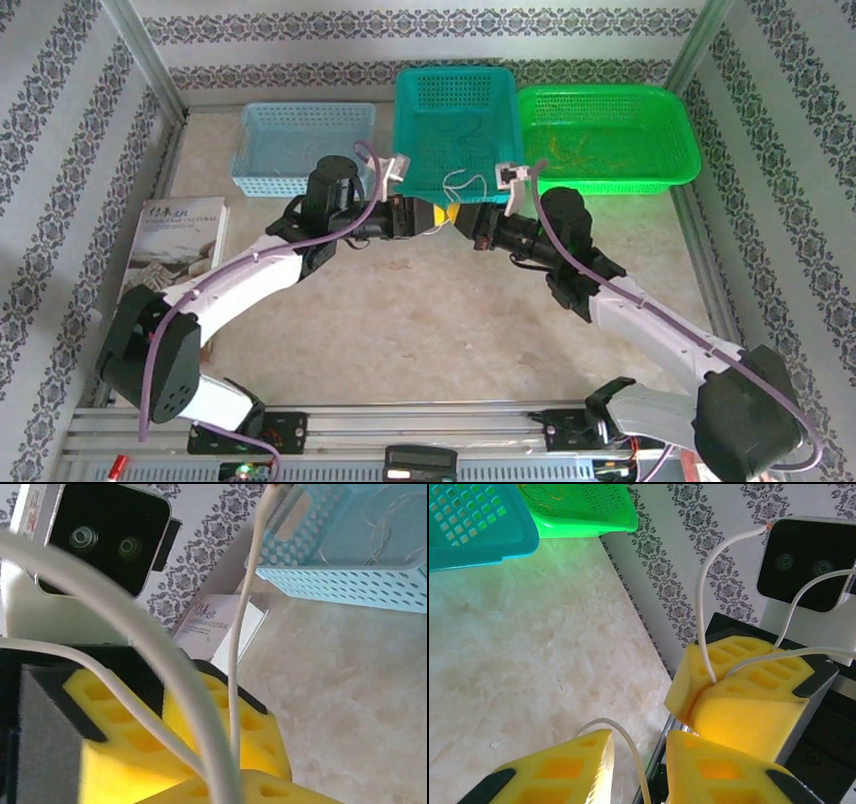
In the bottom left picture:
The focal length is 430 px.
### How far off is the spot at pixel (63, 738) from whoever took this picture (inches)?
~4.3 inches.

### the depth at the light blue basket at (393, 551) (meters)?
~0.481 meters.

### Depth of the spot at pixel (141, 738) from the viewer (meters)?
~0.110 meters.

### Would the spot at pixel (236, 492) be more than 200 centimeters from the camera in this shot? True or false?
False.

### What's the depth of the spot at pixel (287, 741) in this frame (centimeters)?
~45.4 centimeters.

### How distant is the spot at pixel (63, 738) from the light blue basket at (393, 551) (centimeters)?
~46.4 centimeters.

